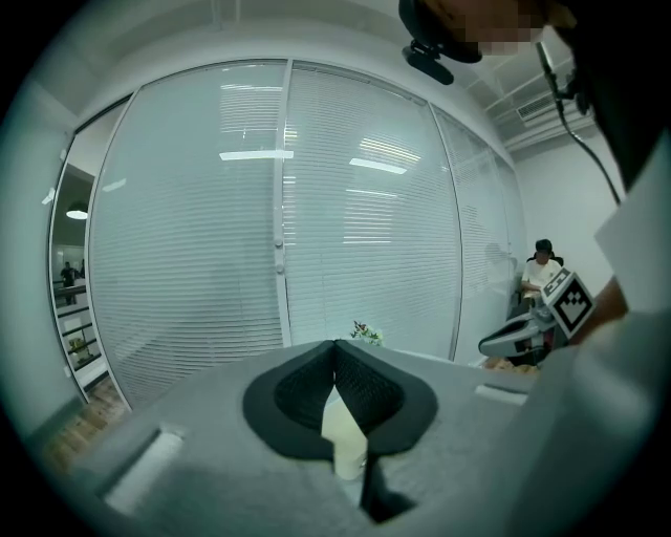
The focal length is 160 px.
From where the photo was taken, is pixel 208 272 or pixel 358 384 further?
pixel 208 272

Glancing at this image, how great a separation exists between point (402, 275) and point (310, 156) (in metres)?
0.706

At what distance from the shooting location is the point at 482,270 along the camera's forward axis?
3.372 ft

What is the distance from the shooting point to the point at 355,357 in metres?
0.081

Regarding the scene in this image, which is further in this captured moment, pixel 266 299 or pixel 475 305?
pixel 475 305

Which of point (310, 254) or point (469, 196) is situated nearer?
point (310, 254)

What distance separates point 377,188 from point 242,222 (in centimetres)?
62.0

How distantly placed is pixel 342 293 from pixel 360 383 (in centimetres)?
59.9

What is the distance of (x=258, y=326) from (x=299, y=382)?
595mm

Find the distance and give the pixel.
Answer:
[542,270]

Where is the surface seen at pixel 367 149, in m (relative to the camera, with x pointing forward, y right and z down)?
(0.688, 0.157, -0.595)

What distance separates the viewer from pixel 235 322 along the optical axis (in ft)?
1.741

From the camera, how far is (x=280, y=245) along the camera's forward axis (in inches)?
22.28

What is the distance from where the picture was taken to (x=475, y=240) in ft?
3.209

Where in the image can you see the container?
[344,436]

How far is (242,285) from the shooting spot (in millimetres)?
541

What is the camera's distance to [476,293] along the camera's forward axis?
3.298 feet

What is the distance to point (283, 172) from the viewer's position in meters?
0.574

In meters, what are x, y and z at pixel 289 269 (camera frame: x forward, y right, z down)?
(0.602, -0.181, 0.010)
